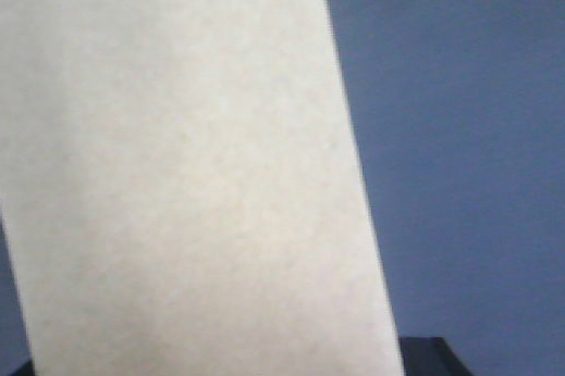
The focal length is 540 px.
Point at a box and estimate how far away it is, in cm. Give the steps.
Pixel: (189, 246)
Endpoints: (15, 280), (367, 206)
Apparent span = √((367 - 15)² + (280 - 206)²) = 360 px
Real span ≈ 5.4 cm
Distance = focal length · real span / apparent span = 540 · 5.4 / 360 = 8.1 cm
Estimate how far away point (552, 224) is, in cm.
32.1
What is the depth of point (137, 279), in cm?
7.8
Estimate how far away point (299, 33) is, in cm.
8.2
